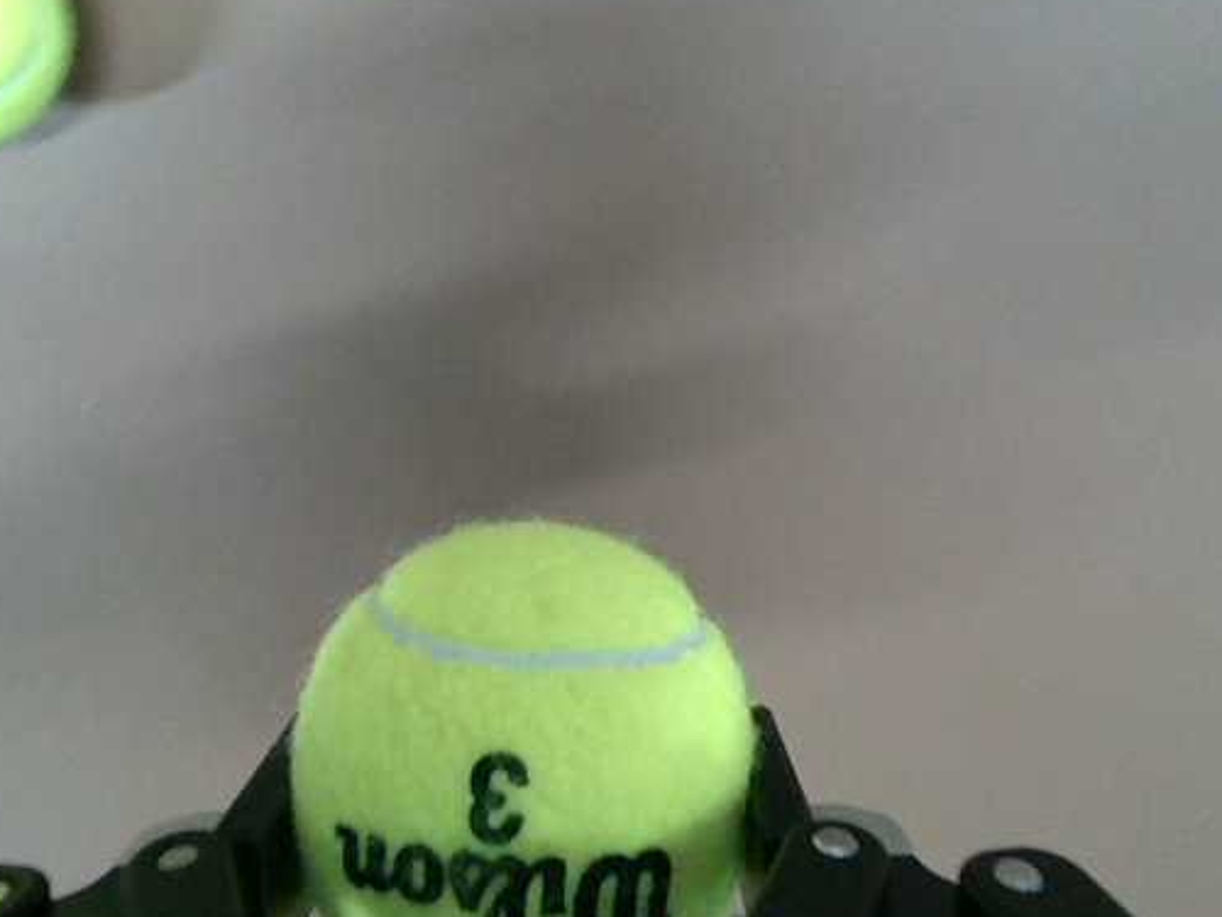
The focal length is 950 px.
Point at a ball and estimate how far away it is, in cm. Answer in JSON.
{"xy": [521, 734], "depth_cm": 11.4}
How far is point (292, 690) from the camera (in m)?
0.385
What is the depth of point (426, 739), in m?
0.114
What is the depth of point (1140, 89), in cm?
25.0
